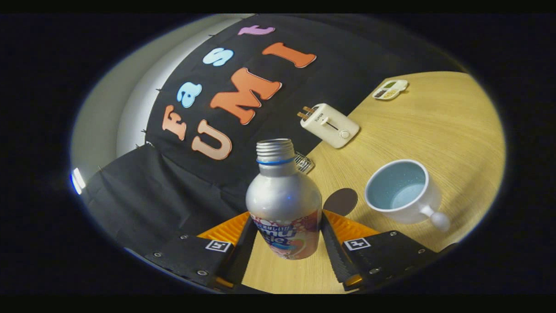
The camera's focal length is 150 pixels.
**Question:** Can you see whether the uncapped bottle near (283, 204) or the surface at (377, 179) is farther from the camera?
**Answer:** surface at (377, 179)

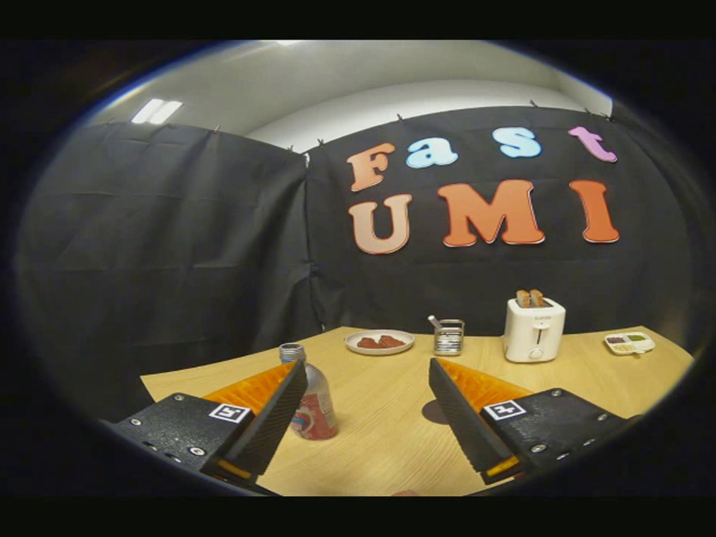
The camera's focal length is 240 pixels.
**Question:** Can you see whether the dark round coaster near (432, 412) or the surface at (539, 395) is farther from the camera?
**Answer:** dark round coaster near (432, 412)

